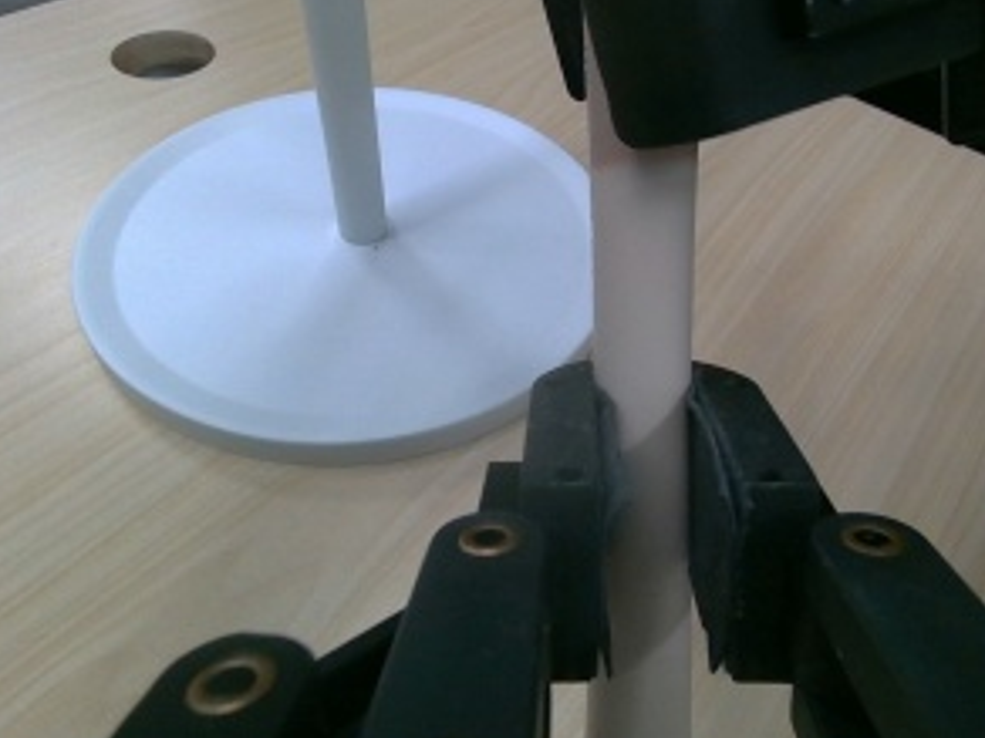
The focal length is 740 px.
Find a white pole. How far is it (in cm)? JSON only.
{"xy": [335, 69], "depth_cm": 23.1}
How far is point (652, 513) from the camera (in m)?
0.09
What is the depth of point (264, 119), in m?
0.33
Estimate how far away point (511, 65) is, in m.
0.40
